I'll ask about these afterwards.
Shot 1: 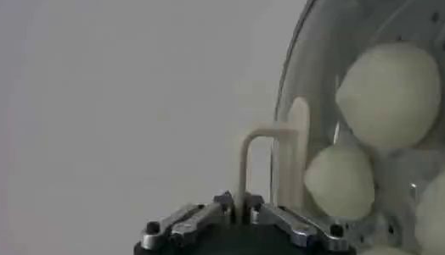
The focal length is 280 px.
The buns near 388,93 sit 19.2 cm from the camera.
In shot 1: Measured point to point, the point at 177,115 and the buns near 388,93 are 36.2 cm apart.
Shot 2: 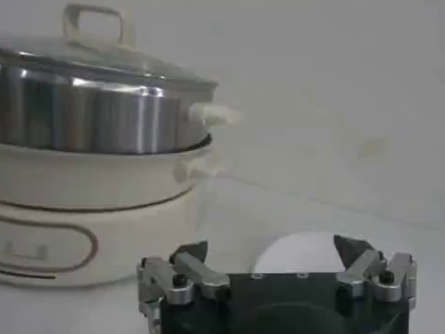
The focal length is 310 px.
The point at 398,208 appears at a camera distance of 61.0 cm.
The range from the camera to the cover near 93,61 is 27.4 cm.
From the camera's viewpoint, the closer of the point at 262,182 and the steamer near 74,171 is the steamer near 74,171.
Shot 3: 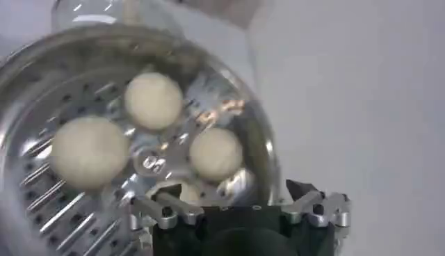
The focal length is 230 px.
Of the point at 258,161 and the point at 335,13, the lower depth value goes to the point at 258,161.
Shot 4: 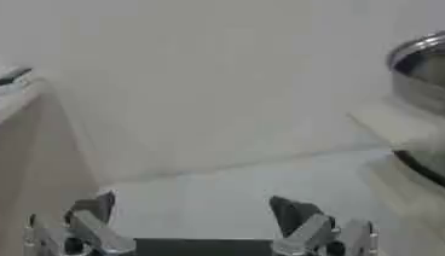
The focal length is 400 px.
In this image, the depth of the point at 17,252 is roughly 76.3 cm.
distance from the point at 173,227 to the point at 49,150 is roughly 29.4 cm
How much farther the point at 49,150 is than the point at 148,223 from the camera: 11.4 cm.
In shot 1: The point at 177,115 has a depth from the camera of 49.7 cm.
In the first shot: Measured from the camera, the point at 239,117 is 50.9 cm away.
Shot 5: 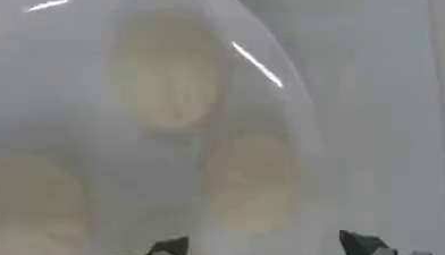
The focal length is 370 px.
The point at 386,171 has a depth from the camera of 35.4 cm.
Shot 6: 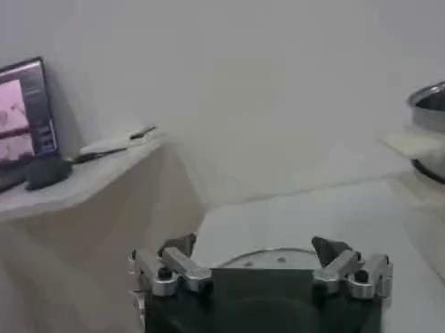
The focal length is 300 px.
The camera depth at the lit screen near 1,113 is 74.8 cm.
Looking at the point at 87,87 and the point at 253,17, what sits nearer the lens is the point at 253,17.
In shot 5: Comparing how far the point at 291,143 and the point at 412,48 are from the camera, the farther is the point at 412,48.
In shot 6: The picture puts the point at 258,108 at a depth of 66.8 cm.
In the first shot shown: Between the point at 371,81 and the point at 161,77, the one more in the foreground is the point at 371,81.
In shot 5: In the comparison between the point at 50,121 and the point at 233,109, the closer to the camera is the point at 50,121.
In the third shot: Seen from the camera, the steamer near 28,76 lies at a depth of 21.6 cm.
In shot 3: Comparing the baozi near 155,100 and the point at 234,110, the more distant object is the point at 234,110.
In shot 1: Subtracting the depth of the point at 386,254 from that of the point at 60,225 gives 28.6 cm.
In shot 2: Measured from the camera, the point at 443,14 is 50.5 cm away.
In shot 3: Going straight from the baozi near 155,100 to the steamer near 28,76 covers 12.1 cm.
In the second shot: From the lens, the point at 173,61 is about 71.2 cm away.
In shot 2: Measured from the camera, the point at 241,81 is 66.6 cm away.
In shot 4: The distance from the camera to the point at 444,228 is 33.2 cm.
